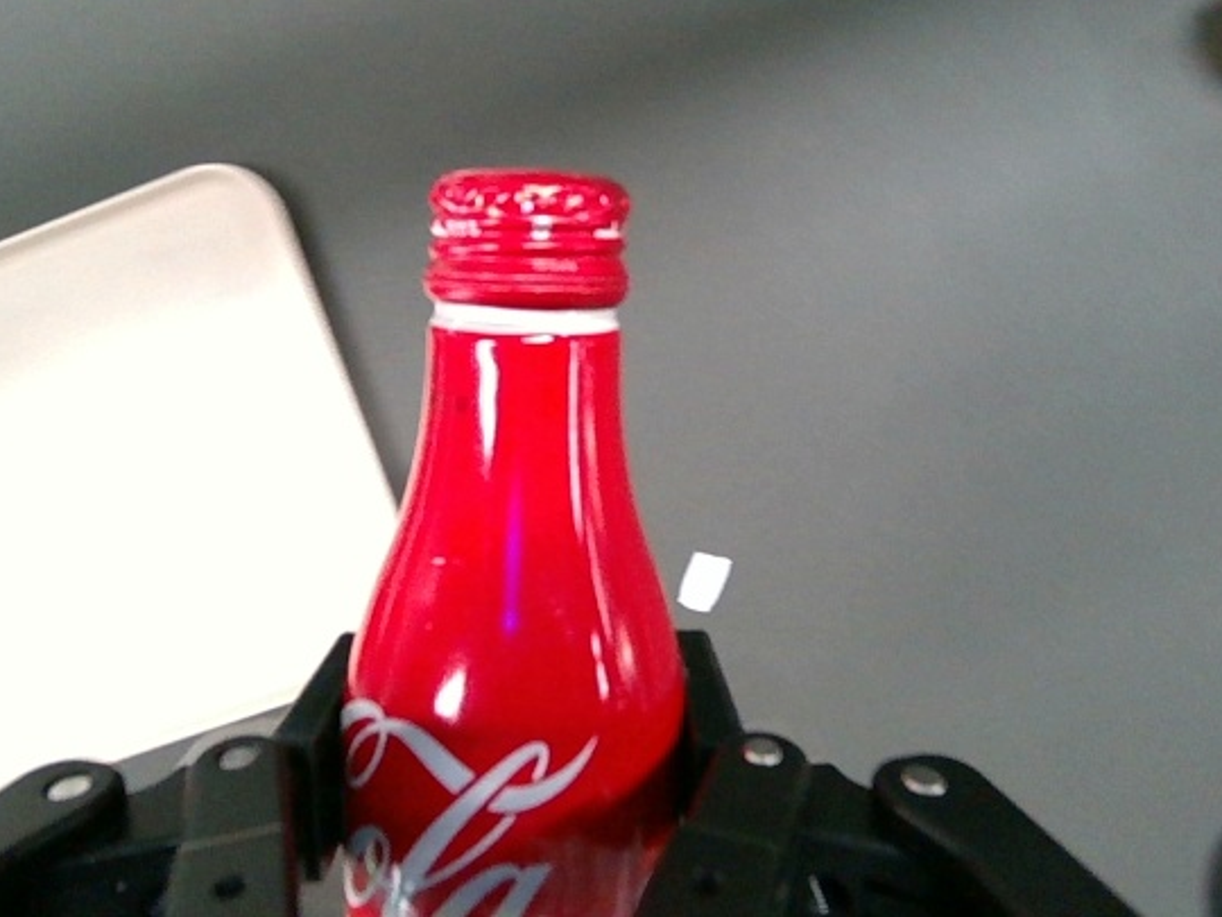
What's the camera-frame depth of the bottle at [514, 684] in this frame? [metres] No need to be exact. about 0.11 metres
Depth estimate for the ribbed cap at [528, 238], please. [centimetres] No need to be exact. about 11 centimetres
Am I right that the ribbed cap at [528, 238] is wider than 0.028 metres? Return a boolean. false
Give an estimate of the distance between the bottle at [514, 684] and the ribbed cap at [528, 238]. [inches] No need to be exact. about 2 inches
